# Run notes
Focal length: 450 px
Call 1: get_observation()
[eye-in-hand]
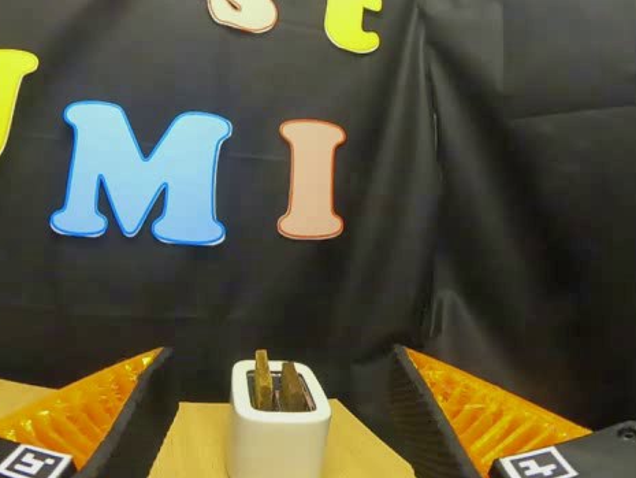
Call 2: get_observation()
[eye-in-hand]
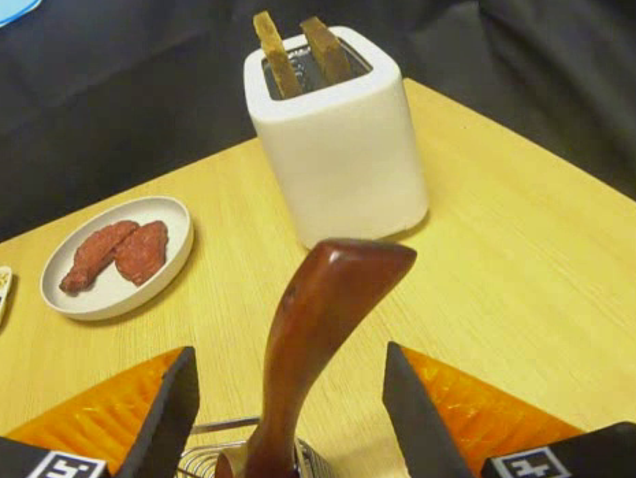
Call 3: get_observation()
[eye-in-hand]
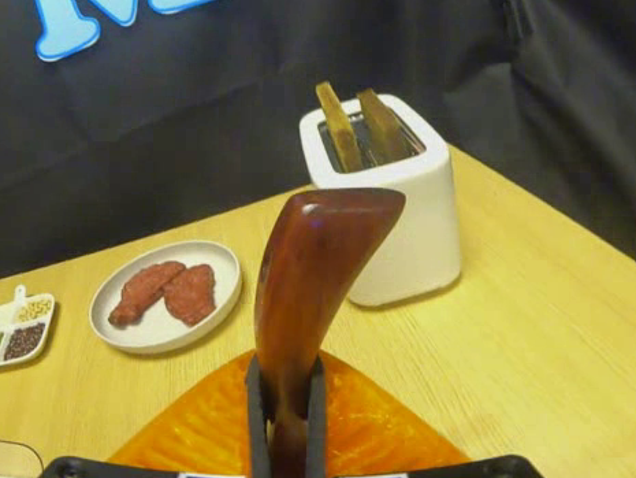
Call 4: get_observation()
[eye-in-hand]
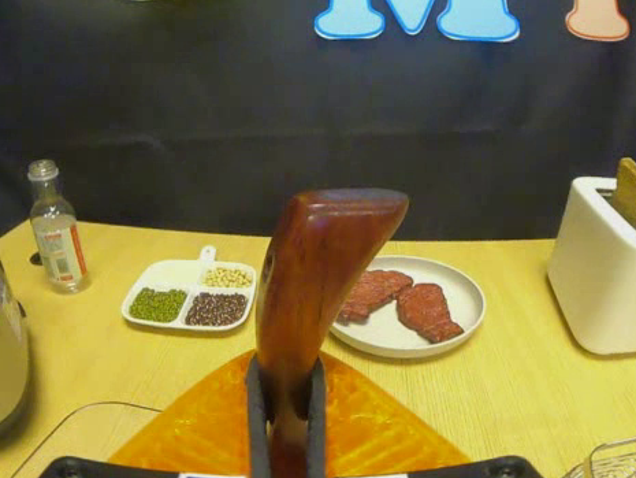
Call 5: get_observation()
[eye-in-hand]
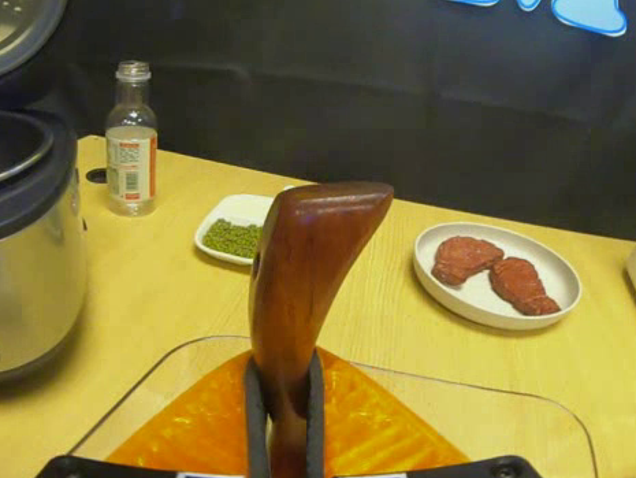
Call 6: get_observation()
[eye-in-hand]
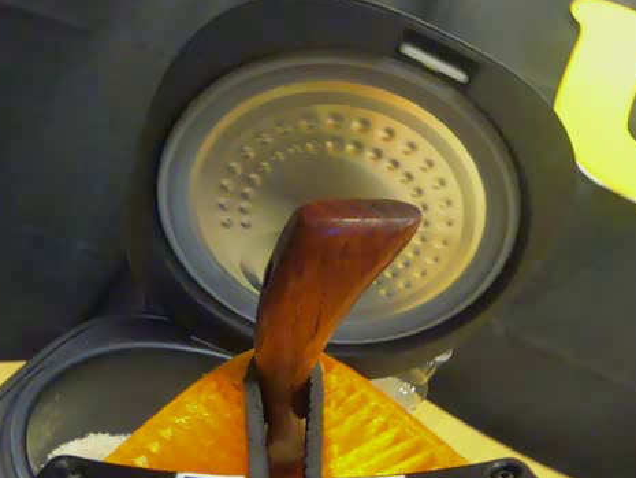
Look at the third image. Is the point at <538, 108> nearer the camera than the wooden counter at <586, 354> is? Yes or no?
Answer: no
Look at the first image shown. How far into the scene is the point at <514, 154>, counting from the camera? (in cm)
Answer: 97.1 centimeters
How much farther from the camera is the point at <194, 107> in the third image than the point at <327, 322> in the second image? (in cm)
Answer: 61.4 centimeters
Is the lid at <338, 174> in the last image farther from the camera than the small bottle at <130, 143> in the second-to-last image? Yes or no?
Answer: no
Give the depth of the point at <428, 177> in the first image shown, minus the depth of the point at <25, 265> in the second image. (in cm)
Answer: 61.5 centimeters
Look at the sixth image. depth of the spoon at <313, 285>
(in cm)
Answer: 9.9 centimeters
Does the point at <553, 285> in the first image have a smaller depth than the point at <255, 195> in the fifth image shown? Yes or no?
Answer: no
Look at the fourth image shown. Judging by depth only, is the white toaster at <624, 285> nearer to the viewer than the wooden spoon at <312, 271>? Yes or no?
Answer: no
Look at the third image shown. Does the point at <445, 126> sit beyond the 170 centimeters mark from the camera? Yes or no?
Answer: no
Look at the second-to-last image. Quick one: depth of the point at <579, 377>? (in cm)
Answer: 35.1 centimeters
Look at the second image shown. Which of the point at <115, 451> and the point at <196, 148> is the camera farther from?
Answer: the point at <196, 148>
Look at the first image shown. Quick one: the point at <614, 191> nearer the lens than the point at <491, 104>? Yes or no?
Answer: yes
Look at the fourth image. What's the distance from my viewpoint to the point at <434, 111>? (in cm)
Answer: 76.1 centimeters
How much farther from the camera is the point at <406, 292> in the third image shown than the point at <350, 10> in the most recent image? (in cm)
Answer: 27.4 centimeters
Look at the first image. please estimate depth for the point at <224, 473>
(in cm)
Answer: 55.8 centimeters
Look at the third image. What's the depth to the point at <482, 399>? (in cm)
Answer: 32.0 centimeters
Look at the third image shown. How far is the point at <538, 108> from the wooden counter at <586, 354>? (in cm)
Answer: 62.6 centimeters
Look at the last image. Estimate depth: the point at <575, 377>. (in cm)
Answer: 60.2 centimeters
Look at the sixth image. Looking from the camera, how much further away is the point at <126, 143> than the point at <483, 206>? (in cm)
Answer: 48.5 centimeters
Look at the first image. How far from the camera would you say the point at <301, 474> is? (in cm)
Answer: 50.0 centimeters
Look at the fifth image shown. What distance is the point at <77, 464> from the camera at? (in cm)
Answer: 6.8 centimeters
